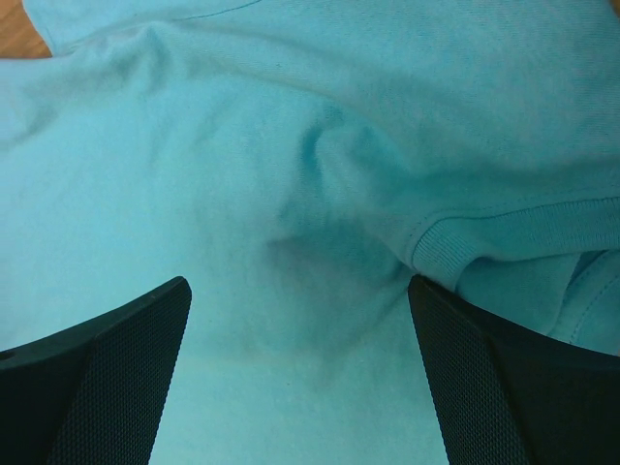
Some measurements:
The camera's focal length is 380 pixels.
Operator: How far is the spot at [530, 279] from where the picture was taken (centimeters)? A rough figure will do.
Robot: Somewhere near 13 cm.
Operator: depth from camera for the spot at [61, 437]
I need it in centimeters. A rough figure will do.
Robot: Depth: 7 cm.
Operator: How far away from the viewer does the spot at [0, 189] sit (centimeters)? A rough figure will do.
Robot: It's about 25 cm away.
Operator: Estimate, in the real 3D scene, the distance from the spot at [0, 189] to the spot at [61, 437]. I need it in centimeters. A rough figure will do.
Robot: ~24 cm
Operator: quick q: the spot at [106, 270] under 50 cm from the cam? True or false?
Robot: true
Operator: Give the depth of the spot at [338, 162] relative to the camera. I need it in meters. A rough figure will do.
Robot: Maybe 0.15 m.
